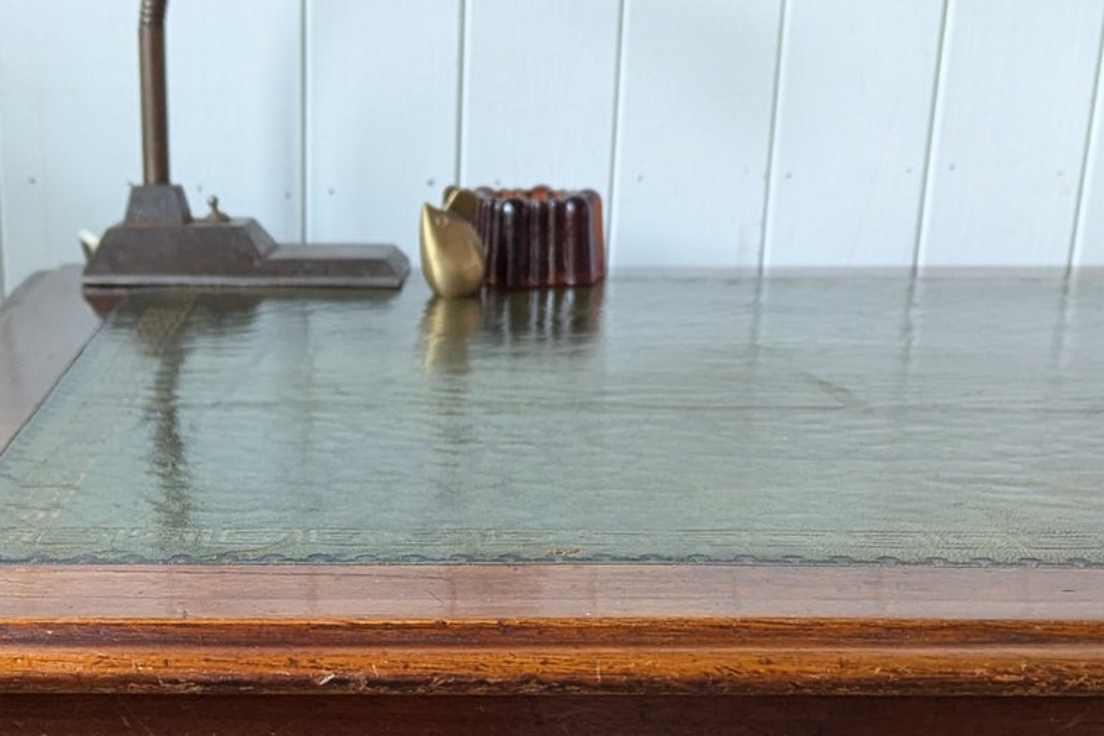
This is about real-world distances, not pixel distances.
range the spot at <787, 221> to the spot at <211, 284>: 0.3 m
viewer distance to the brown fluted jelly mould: 1.5 m
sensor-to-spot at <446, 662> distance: 1.0 m
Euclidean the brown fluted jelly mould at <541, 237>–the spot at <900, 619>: 0.5 m
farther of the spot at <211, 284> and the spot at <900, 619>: The spot at <211, 284>
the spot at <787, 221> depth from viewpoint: 1.6 m
